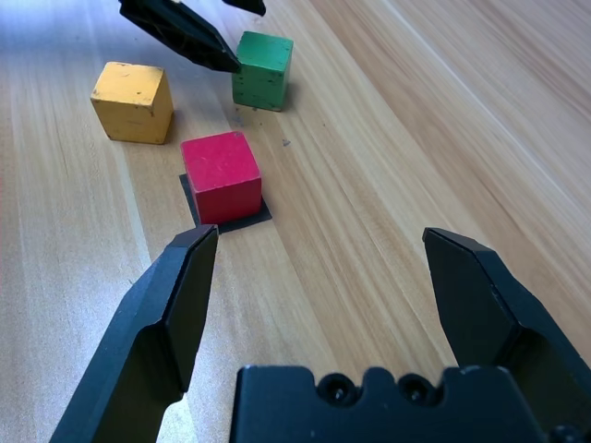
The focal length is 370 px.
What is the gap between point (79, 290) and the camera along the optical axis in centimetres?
20.9

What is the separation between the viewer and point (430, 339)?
0.701 feet

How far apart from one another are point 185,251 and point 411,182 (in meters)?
0.217

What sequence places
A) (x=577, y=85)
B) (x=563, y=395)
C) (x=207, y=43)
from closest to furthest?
(x=563, y=395) → (x=207, y=43) → (x=577, y=85)

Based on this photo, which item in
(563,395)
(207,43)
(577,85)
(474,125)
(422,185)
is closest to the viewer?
(563,395)

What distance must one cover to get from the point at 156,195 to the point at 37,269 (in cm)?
8.2

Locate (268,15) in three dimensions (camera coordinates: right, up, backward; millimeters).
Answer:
(-22, 210, -368)

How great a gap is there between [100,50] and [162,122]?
4.81 inches

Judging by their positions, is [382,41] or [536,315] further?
[382,41]

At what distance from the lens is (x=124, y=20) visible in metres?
0.340

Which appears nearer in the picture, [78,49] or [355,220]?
[355,220]

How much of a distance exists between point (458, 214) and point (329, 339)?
13.5 cm

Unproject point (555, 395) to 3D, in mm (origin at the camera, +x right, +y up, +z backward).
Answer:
(53, -35, -72)

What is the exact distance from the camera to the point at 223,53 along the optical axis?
24.7 centimetres

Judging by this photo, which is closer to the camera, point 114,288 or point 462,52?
point 114,288

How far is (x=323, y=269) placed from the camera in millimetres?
231

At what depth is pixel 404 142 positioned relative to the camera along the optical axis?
0.295m

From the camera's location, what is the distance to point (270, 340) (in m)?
0.205

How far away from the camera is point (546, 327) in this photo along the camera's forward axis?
0.077 metres

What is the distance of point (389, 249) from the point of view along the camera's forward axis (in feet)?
0.796

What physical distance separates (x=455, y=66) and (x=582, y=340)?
26.2cm

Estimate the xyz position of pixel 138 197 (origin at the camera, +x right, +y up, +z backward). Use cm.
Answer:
(-10.2, 1.5, -24.4)

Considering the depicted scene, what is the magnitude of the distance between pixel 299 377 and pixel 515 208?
0.272 meters
